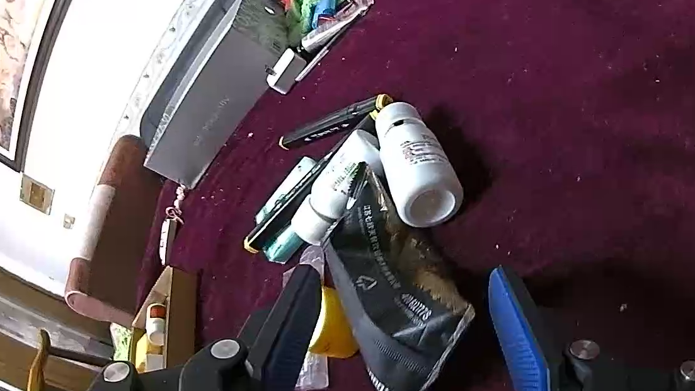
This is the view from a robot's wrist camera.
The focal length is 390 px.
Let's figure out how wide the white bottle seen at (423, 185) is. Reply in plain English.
I'd put it at 3.2 centimeters.
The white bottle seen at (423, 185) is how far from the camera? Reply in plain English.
I'd estimate 18.0 centimeters.
